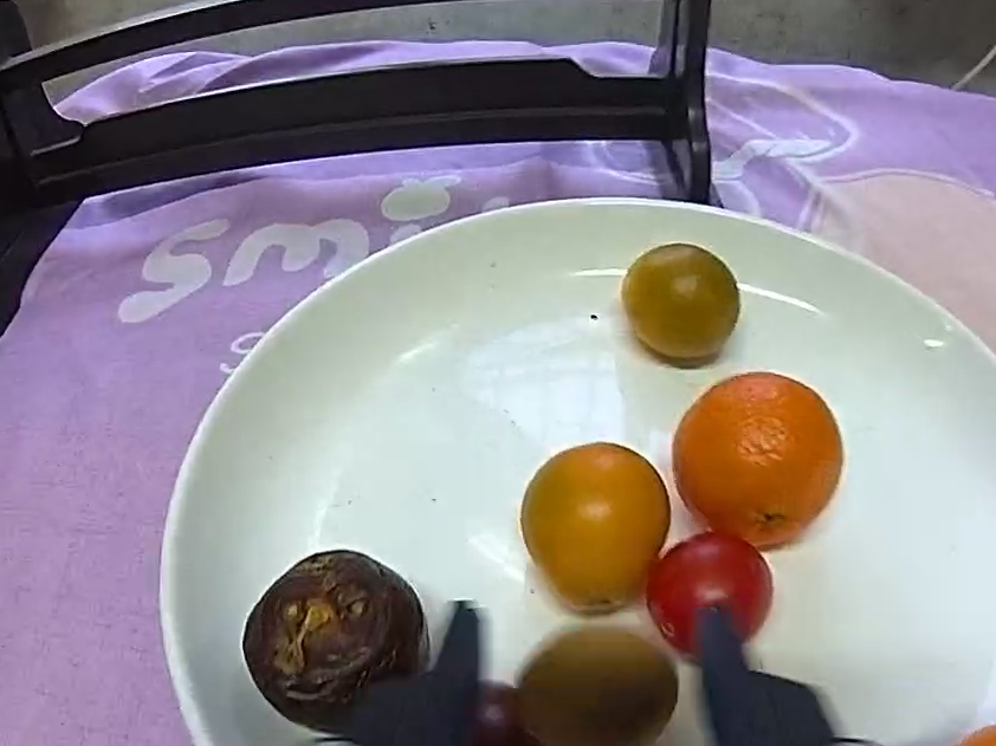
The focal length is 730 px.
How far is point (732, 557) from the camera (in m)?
0.168
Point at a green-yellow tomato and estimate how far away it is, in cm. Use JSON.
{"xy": [679, 303], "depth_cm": 22.7}
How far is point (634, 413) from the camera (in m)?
0.232
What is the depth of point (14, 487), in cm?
20.1
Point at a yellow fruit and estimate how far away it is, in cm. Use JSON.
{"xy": [596, 525], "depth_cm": 16.7}
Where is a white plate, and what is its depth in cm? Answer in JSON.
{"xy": [990, 425], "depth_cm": 21.1}
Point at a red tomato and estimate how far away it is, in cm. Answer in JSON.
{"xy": [709, 590], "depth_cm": 16.4}
